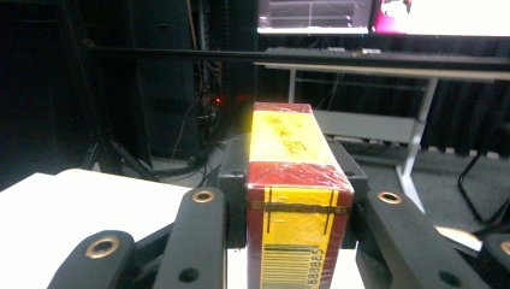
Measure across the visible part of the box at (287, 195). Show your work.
True span ≈ 2.8 cm
Edges: (247, 195), (353, 195)
Apparent span = 353 - 247 = 106 px
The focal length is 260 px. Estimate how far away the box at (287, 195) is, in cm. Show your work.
Depth = focal length * true span / apparent span = 260 * 2.8 / 106 = 6.9 cm
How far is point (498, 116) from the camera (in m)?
1.825
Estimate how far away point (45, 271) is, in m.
0.326
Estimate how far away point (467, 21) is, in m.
1.215
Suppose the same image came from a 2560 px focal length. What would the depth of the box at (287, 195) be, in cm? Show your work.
Depth = focal length * true span / apparent span = 2560 * 2.8 / 106 = 67.6 cm
